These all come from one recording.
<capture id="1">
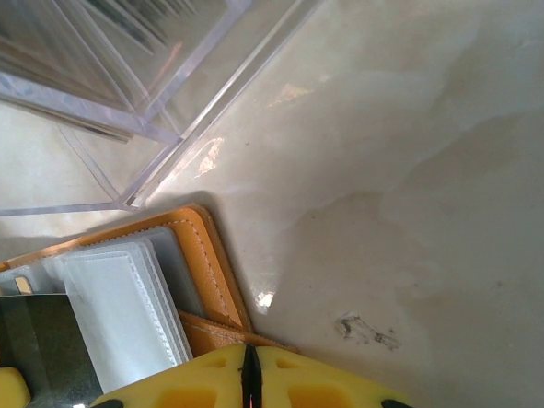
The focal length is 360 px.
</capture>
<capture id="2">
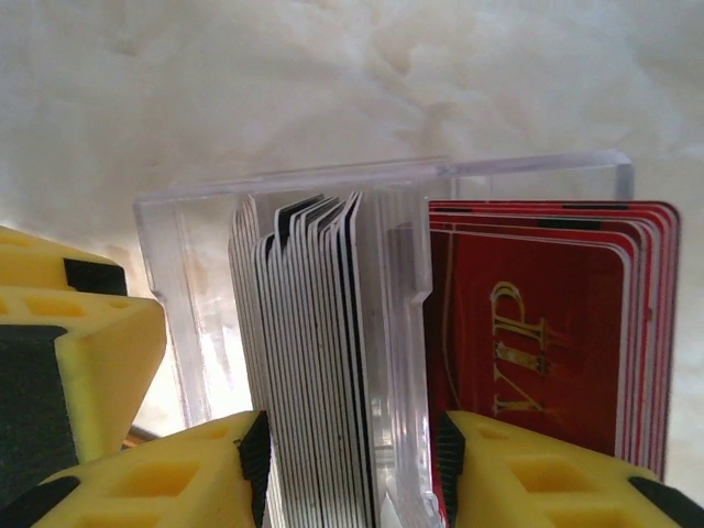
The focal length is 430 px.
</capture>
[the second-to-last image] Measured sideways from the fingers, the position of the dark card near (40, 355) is 8 cm left.
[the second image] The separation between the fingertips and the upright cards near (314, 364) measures 2 cm.
